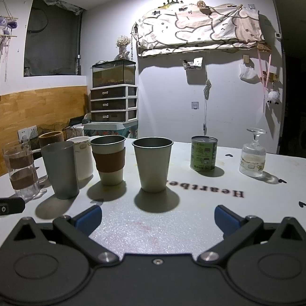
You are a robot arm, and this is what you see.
For the surface at (94, 42) and the green can @ (203, 153), which is farther from the camera?
surface at (94, 42)
closer to camera: the white table @ (285, 179) or the surface at (209, 241)?
surface at (209, 241)
Estimate the distance from the camera to the surface at (197, 115). I need it in centimetres. Number only.
124
